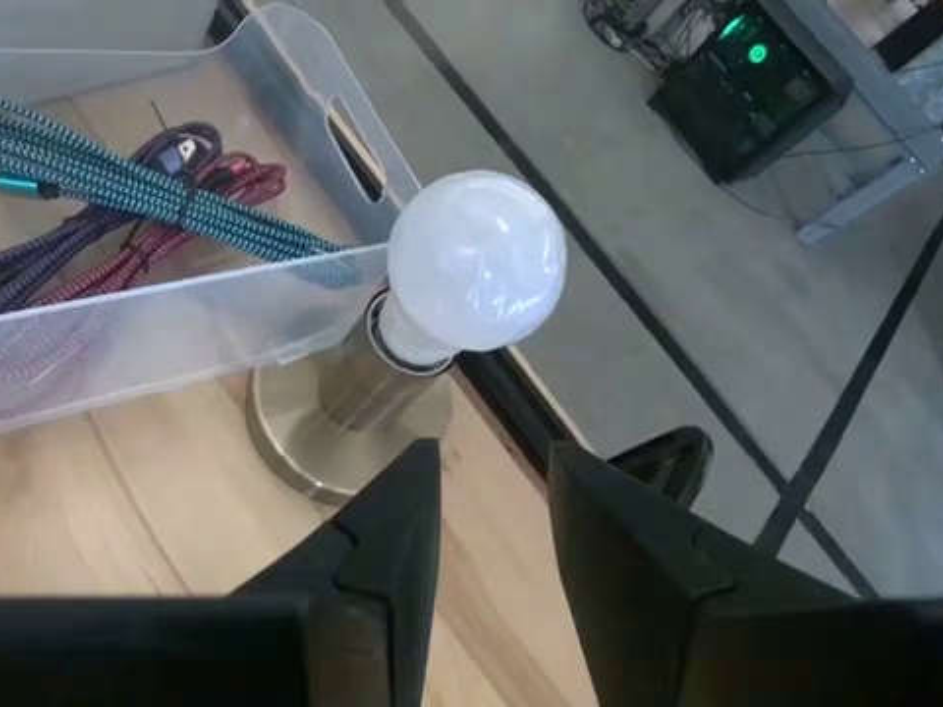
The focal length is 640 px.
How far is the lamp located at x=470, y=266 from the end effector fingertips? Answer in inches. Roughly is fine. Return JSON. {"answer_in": 4}
